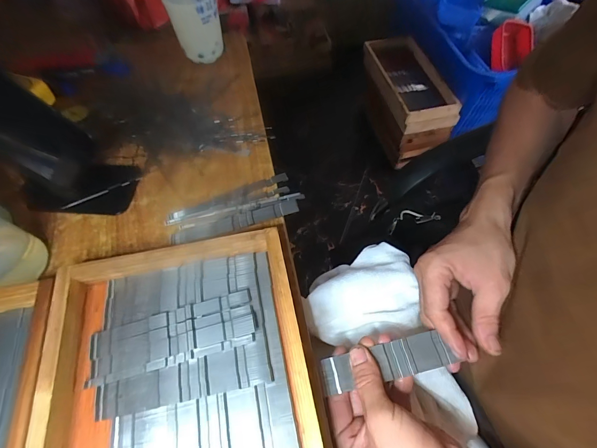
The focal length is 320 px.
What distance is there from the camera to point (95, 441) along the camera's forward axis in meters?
0.238

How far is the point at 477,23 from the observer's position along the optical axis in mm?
1199

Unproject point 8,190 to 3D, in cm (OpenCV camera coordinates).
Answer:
(-32.7, -3.8, 35.6)

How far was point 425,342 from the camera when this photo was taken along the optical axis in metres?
0.295

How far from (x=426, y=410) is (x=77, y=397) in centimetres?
32.0

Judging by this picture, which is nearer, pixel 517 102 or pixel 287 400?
pixel 287 400

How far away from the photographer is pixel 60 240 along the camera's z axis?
1.090 ft

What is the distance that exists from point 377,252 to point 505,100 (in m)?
0.233

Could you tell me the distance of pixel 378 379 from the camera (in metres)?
0.266

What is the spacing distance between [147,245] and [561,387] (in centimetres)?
38.4

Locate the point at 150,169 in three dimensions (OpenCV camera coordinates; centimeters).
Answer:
(-17.7, -6.6, 37.9)

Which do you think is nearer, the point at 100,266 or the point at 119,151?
the point at 100,266

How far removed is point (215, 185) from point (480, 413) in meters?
0.379

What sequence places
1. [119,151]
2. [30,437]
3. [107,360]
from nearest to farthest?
1. [30,437]
2. [107,360]
3. [119,151]

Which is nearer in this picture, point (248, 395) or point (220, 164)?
point (248, 395)

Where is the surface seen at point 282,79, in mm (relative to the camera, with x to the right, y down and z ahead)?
(-80, -712, 1560)

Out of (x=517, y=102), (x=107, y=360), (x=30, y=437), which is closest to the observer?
(x=30, y=437)

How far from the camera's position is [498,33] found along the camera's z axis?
1.100 meters

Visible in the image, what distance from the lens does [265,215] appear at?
13.59 inches

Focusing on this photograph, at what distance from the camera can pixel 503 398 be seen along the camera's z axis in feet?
0.959

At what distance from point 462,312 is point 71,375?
0.362 metres

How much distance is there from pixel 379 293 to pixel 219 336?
0.187 m

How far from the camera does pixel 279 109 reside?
57.90 inches
